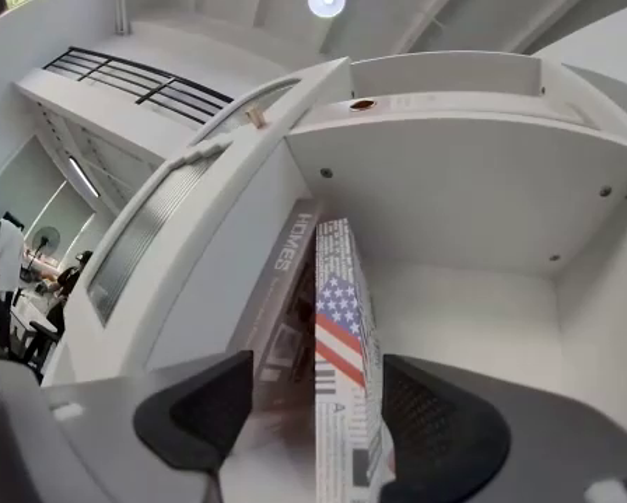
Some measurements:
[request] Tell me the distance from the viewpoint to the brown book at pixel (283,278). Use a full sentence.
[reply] By my estimate, the brown book at pixel (283,278) is 20.2 cm from the camera.
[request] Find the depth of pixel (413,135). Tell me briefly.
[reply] The image puts pixel (413,135) at a depth of 17.0 cm.
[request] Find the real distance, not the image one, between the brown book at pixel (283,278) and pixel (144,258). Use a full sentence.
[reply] The real-world distance between the brown book at pixel (283,278) and pixel (144,258) is approximately 12.6 cm.
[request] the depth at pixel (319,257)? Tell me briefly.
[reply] The distance between the lens and pixel (319,257) is 20.0 cm.
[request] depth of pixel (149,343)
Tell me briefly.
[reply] Along the camera's viewing axis, pixel (149,343) is 11.5 cm out.
